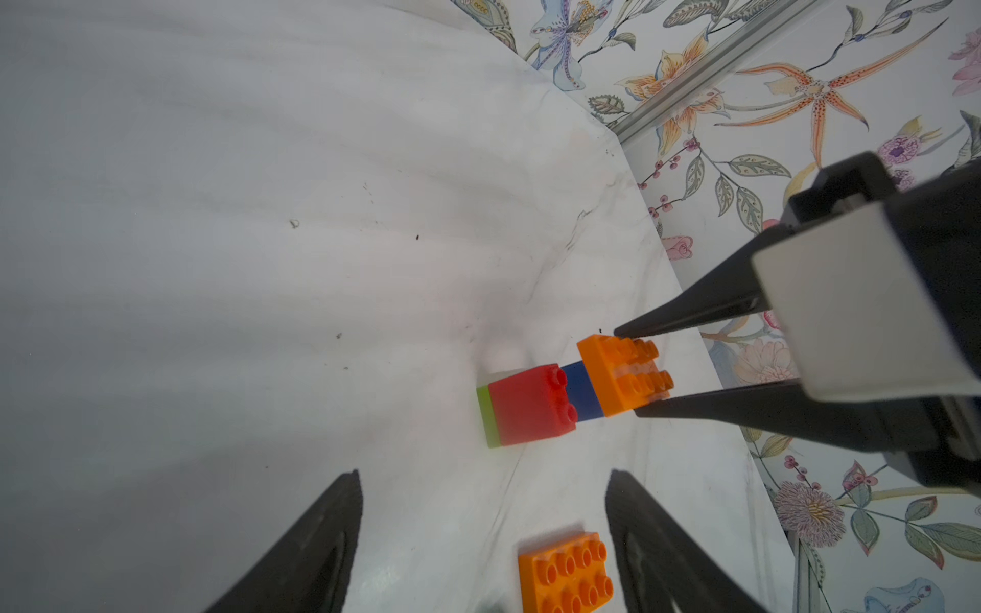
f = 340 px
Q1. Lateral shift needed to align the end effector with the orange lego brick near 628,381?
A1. 5.6 centimetres to the right

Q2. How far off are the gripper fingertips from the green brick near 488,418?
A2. 9.4 centimetres

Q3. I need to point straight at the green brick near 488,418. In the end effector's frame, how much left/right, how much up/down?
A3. 0.1 centimetres to the right / 5.2 centimetres down

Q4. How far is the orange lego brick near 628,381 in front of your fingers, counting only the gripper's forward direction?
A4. 4.5 centimetres

